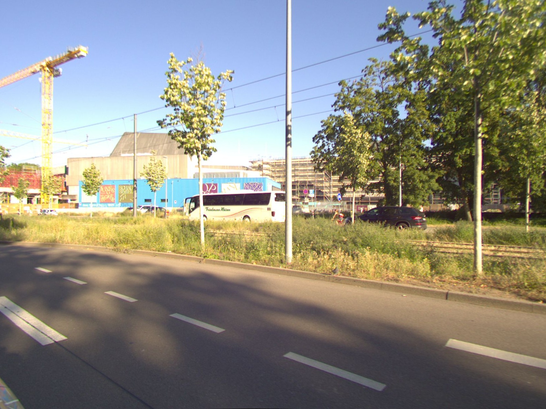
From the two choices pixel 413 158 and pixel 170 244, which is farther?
pixel 413 158

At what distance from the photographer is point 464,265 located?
7.07 m

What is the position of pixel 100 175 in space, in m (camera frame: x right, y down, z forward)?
(-19.21, -3.20, 36.80)

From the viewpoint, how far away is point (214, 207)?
35.3 metres

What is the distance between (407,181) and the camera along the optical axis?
29886 mm

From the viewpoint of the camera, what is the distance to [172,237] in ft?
39.8

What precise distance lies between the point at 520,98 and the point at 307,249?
17.5ft

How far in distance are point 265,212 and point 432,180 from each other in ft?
46.8

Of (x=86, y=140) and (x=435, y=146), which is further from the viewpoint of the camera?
(x=435, y=146)

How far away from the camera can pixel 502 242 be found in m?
12.9

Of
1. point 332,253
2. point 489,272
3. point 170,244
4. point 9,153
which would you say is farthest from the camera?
point 9,153

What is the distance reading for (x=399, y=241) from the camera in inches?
321

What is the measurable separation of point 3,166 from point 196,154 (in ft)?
58.3

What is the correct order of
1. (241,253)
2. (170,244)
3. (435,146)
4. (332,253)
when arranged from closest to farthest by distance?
(332,253) < (241,253) < (170,244) < (435,146)

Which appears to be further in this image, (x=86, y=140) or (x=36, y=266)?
(x=86, y=140)

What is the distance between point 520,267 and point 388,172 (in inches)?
898

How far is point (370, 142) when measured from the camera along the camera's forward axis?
18.3 meters

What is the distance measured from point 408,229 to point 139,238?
12.7m

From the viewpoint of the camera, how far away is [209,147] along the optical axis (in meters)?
10.5

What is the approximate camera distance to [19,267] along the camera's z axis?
334 inches

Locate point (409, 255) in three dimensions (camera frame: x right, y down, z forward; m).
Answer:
(3.05, 1.10, 7.83)

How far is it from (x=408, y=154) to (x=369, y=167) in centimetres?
1203

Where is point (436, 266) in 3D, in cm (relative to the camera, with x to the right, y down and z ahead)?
(343, 127, 738)
